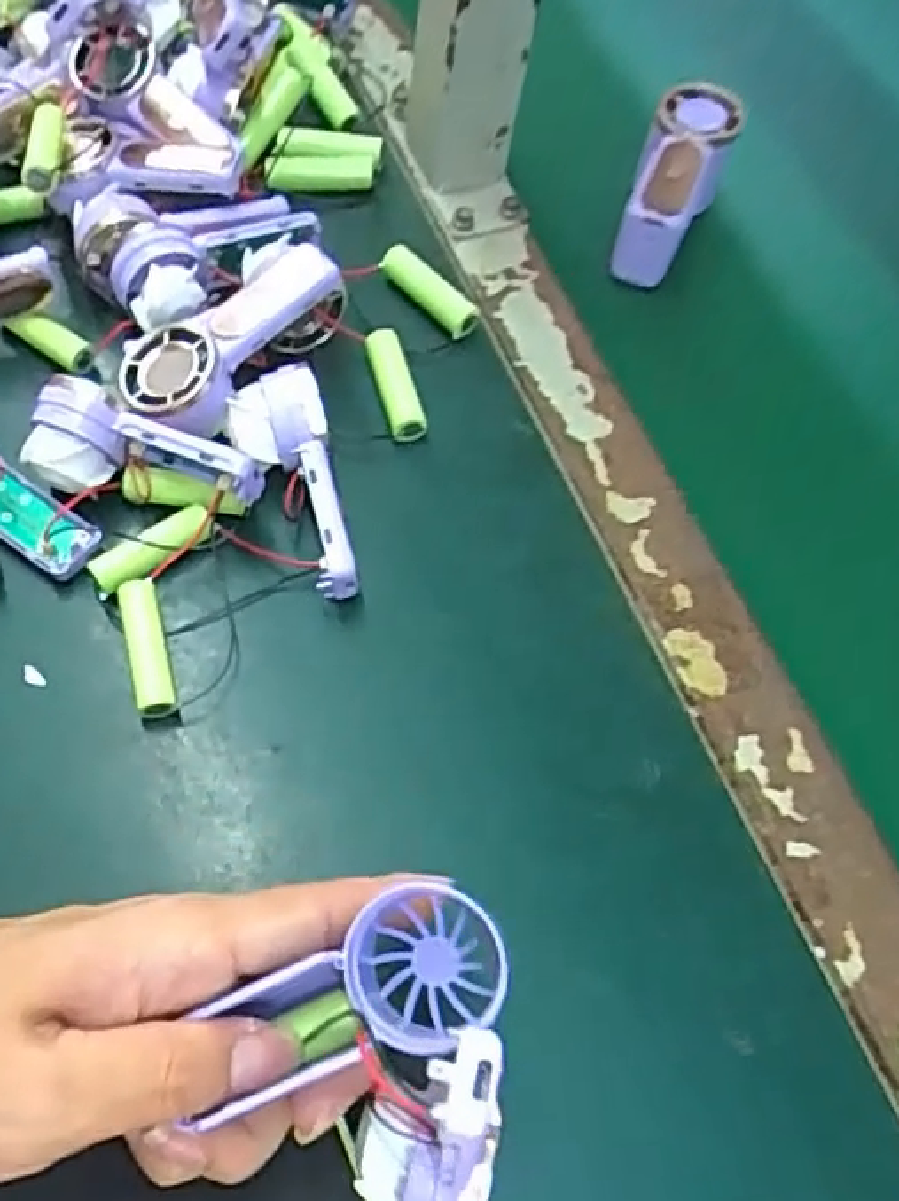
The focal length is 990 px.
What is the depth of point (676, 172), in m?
0.431
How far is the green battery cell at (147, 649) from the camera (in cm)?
36.2
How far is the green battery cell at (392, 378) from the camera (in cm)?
41.5
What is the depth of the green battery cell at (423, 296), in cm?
43.6
